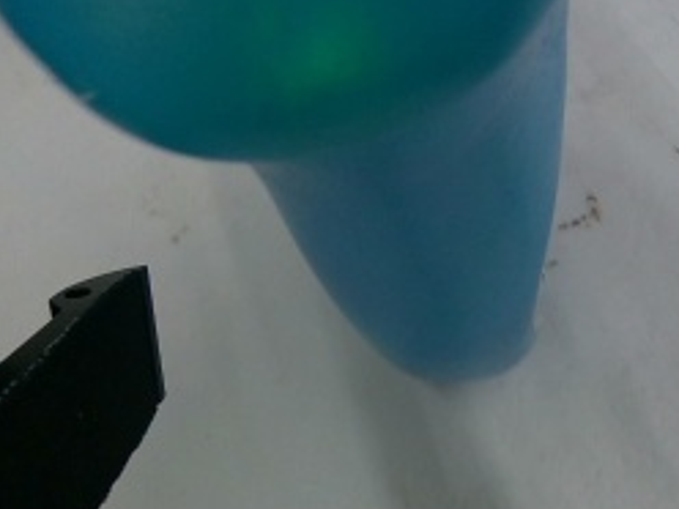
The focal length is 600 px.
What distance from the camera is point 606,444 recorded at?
151 mm

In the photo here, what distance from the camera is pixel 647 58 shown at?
0.181 metres

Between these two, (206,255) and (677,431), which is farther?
(206,255)

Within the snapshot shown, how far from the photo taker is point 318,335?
182 mm

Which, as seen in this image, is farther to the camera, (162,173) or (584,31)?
(162,173)

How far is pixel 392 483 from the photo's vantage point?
6.39 inches

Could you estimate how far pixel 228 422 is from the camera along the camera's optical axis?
18.1cm

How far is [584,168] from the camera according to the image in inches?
6.91

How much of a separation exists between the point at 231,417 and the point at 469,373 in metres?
0.073

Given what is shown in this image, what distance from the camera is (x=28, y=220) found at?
226mm

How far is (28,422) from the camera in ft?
0.221

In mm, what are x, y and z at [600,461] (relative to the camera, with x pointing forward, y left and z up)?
(150, -68, -53)

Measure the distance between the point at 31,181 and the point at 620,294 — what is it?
21.1cm

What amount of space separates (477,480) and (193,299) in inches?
4.09

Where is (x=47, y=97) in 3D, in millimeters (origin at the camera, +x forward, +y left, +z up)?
(244, 117, 63)

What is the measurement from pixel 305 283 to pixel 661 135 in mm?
117

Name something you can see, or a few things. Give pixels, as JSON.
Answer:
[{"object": "bottle", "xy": [409, 253]}]

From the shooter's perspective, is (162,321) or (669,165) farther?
(162,321)
